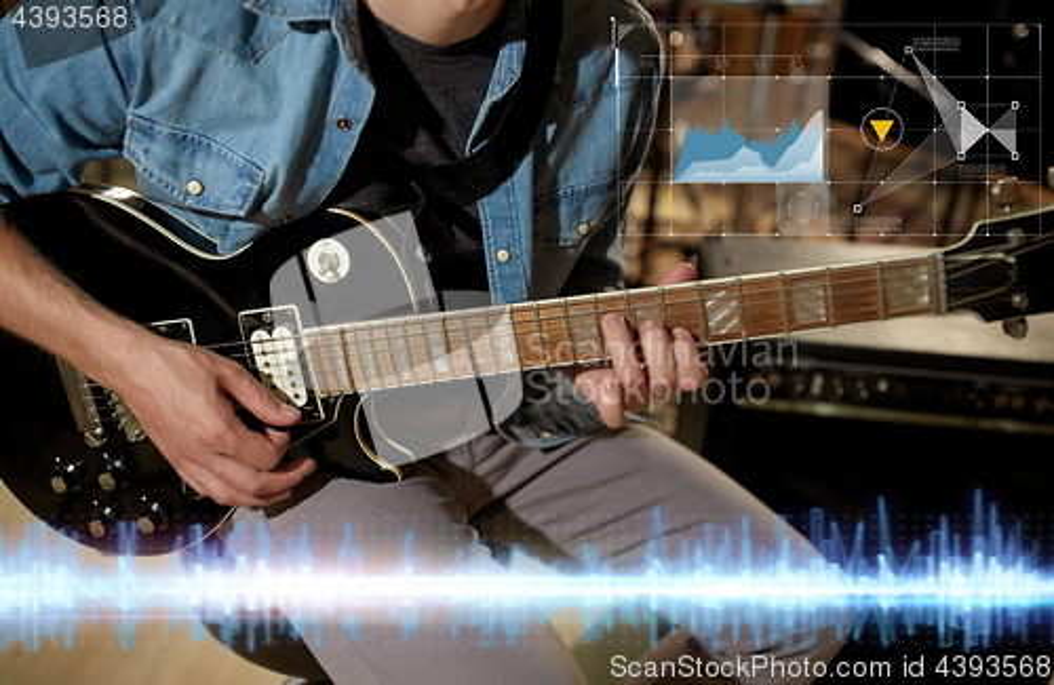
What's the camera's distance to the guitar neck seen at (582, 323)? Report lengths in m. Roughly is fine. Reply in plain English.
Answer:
The guitar neck seen at (582, 323) has a depth from the camera of 0.49 meters.
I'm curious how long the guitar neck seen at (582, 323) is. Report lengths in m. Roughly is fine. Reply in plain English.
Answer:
The real-world length of the guitar neck seen at (582, 323) comes to approximately 0.43 meters.
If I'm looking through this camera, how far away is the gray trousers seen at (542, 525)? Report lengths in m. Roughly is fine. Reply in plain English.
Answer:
The estimated depth of the gray trousers seen at (542, 525) from the camera is 0.58 meters.
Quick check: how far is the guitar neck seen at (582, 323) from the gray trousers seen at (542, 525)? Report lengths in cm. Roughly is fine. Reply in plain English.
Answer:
Between the guitar neck seen at (582, 323) and the gray trousers seen at (542, 525), the distance is 19 centimeters.
